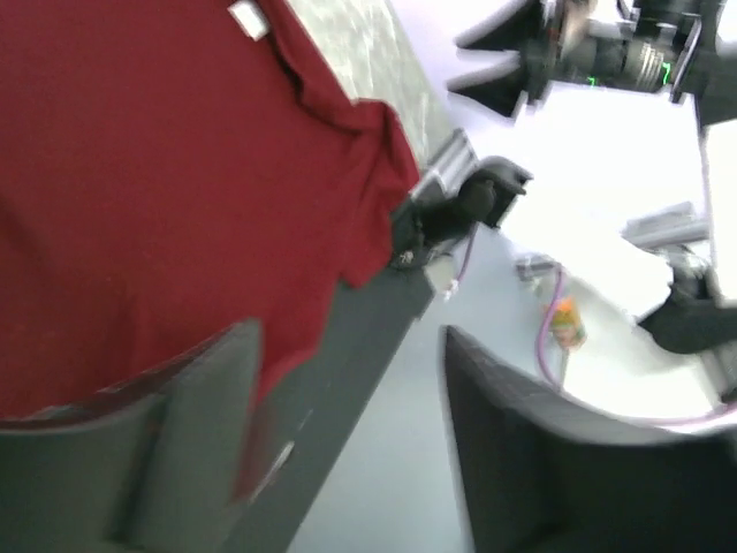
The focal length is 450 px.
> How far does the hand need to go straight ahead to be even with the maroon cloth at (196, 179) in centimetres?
Approx. 21.1 centimetres.
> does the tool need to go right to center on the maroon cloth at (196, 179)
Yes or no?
No.
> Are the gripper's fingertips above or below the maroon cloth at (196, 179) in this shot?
Below.
